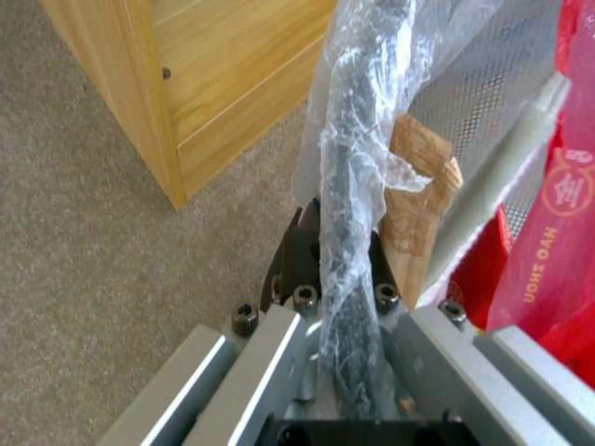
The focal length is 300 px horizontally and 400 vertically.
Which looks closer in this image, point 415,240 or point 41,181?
point 415,240

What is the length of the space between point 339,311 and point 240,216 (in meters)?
0.354

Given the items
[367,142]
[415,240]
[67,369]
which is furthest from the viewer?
[67,369]

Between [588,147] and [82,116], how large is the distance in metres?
0.546

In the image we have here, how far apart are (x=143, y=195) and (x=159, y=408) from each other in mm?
395

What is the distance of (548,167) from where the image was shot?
186 millimetres

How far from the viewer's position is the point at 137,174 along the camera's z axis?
41.7 cm

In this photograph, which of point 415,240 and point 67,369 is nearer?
point 415,240

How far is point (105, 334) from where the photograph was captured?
1.183 ft

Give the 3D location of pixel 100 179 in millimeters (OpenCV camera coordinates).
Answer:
(-268, -46, 409)

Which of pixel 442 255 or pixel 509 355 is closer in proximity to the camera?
pixel 509 355

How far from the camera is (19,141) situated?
1.317 ft

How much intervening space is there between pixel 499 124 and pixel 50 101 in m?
0.539

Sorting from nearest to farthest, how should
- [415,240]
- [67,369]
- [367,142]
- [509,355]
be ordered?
[509,355]
[367,142]
[415,240]
[67,369]

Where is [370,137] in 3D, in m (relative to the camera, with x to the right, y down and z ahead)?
(0.025, -0.022, 0.101)

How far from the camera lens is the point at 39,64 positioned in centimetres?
43.2

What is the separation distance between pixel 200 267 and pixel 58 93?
285mm

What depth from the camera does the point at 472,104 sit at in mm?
183

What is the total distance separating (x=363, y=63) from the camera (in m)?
0.100

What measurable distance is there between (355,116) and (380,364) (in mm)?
61

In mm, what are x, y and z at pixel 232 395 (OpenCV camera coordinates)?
(-14, 29, 68)

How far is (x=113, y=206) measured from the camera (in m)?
0.403

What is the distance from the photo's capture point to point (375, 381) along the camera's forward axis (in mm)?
93
